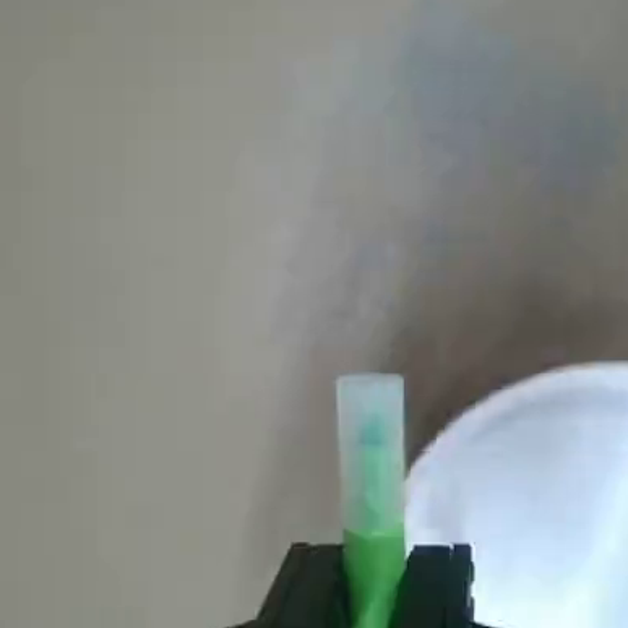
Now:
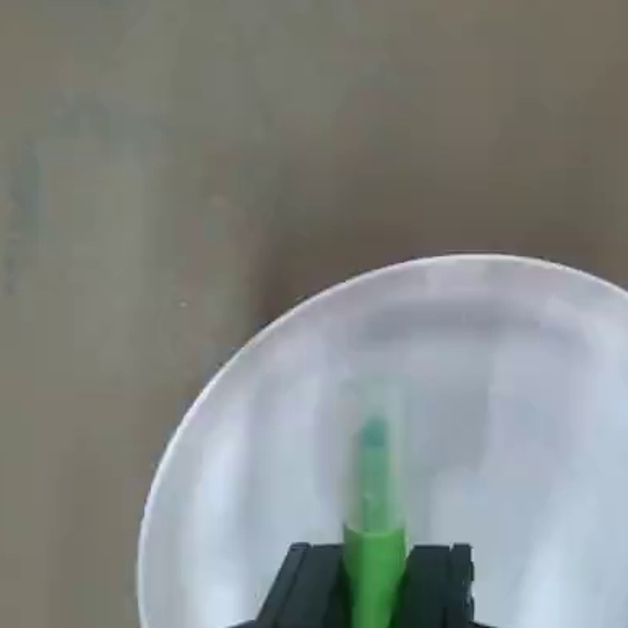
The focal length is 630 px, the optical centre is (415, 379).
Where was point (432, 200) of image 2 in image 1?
[623, 319]
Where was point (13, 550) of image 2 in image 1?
[289, 499]
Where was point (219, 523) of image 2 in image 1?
[430, 509]
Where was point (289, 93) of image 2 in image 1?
[543, 233]
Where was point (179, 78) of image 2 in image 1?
[473, 213]
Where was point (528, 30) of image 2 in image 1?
out of view
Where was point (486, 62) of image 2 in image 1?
out of view
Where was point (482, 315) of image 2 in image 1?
out of view
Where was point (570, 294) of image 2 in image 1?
out of view
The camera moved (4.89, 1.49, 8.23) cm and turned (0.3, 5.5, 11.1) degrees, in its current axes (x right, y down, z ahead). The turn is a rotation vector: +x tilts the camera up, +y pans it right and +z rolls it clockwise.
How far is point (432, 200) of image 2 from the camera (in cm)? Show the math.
In image 1: (623, 319)
Lens distortion: small
Corrected for the turn = (623, 319) rotated by (-0.3, -5.5, -11.1) degrees = (544, 292)
Disparity in x = 544 - 432 = 112 px
Pixels from centre = 544 - 415 = 129 px
Depth = (focal length * move right - pixels from centre * move ahead) / disparity = (630 * 4.89 - 129 * 8.23) / 112 = (3080.7 - 1061.67) / 112 = 2019.03 / 112 = 18.0 cm
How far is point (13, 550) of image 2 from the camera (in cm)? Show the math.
In image 1: (289, 499)
Lens distortion: small
Corrected for the turn = (289, 499) rotated by (-0.3, -5.5, -11.1) degrees = (252, 534)
Disparity in x = 252 - 13 = 239 px
Pixels from centre = 252 - 415 = -163 px
Depth = (focal length * move right - pixels from centre * move ahead) / disparity = (630 * 4.89 - (-163) * 8.23) / 239 = (3080.7 - (-1341.49)) / 239 = 4422.19 / 239 = 18.5 cm
